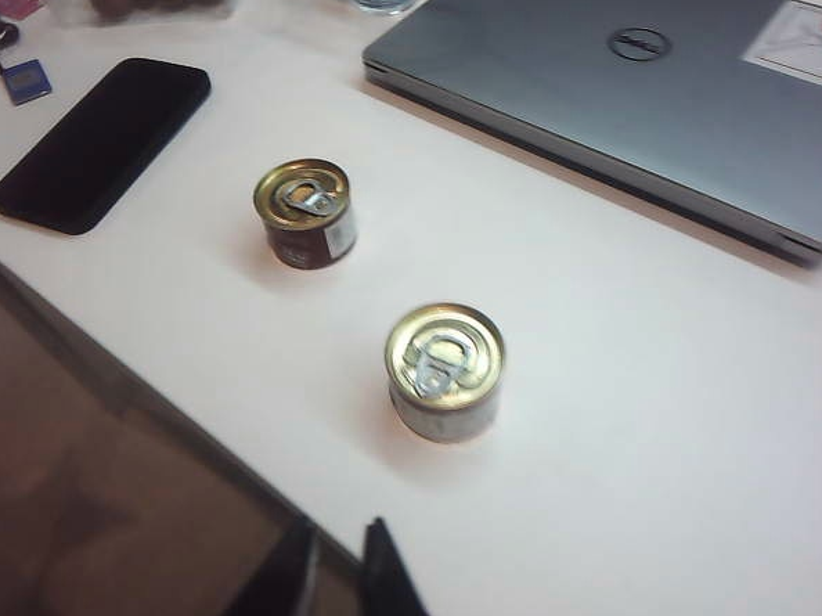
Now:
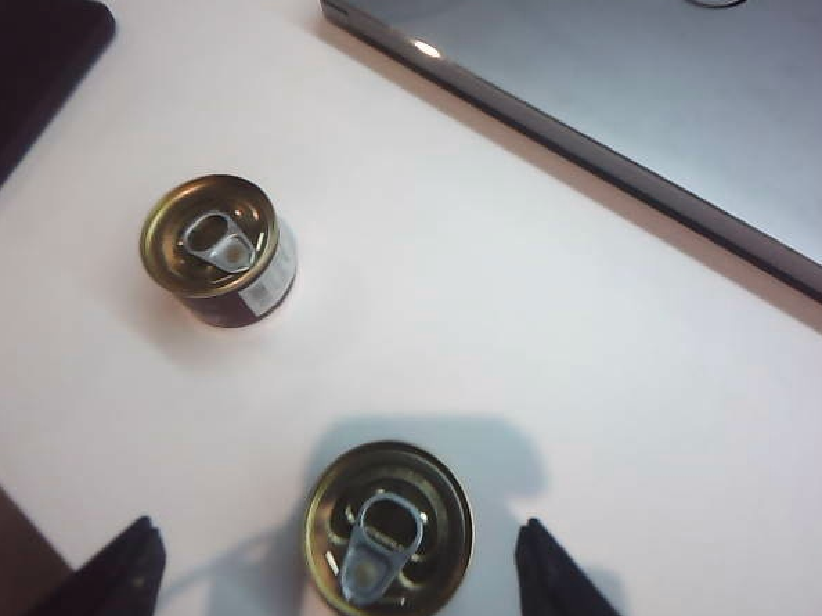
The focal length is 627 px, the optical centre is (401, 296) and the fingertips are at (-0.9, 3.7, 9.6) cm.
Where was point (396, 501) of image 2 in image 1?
[450, 339]
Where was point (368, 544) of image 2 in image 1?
[433, 364]
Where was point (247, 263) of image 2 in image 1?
[330, 209]
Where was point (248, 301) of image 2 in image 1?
[329, 240]
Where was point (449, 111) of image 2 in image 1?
[459, 133]
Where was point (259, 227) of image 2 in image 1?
[337, 191]
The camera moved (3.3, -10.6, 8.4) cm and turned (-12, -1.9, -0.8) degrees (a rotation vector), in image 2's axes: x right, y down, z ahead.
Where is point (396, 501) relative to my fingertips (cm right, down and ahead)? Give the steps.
Same point in image 1: (450, 339)
Lens distortion: small
Corrected for the turn = (450, 339) rotated by (12, 1.9, 0.8) degrees = (472, 208)
Parallax in y = 208 - 501 = -293 px
Pixels from centre = 208 - 296 = -88 px
Depth = (focal length × move down - pixels from centre × move ahead) / parallax = (627 × (-10.6) - (-88) × 8.4) / (-293) = (-6646.2 - (-739.2)) / (-293) = -5907 / (-293) = 20.2 cm
Right of the camera = (x - centre x) × depth / focal length = (396 - 401) × 20.2 / 627 = -0.2 cm
Down from the camera = (y - centre y) × depth / focal length = (501 - 296) × 20.2 / 627 = 6.6 cm
Offset = (right, down, depth) - fingertips = (-0.2, 6.6, 20.2) - (-0.9, 3.7, 9.6) = (0.7, 2.9, 10.6) cm
Would closing now pinch that exact spot? no
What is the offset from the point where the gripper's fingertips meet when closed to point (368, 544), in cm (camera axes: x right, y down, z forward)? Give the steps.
Same point in image 1: (433, 364)
Lens distortion: small
Corrected for the turn = (433, 364) rotated by (12, 1.9, 0.8) degrees = (454, 233)
Parallax in y = 233 - 544 = -311 px
Pixels from centre = 233 - 296 = -63 px
Depth = (focal length × move down - pixels from centre × move ahead) / parallax = (627 × (-10.6) - (-63) × 8.4) / (-311) = (-6646.2 - (-529.2)) / (-311) = -6117 / (-311) = 19.7 cm
Right of the camera = (x - centre x) × depth / focal length = (368 - 401) × 19.7 / 627 = -1.0 cm
Down from the camera = (y - centre y) × depth / focal length = (544 - 296) × 19.7 / 627 = 7.8 cm
Offset = (right, down, depth) - fingertips = (-1.0, 7.8, 19.7) - (-0.9, 3.7, 9.6) = (-0.1, 4.1, 10.1) cm
Would closing now pinch that exact spot? no
